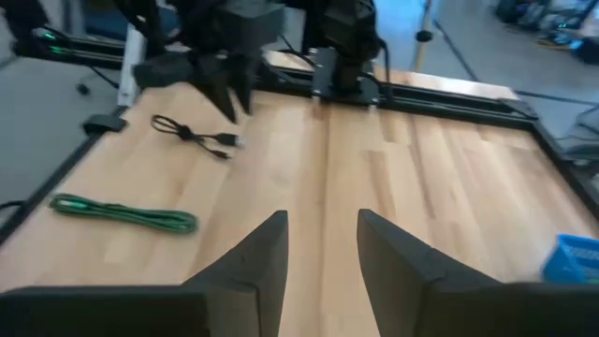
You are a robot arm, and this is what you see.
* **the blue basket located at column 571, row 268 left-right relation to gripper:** right
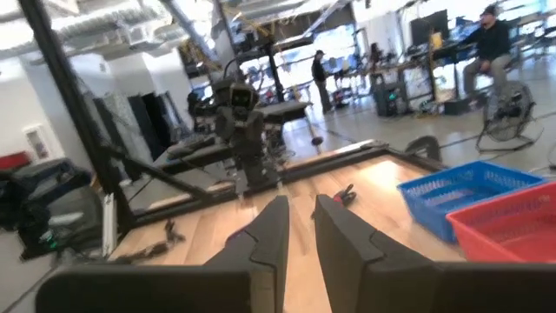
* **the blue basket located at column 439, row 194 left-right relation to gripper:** right
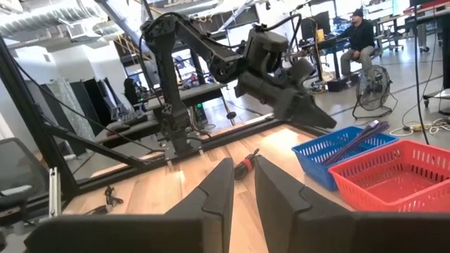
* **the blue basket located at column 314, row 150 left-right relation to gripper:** right
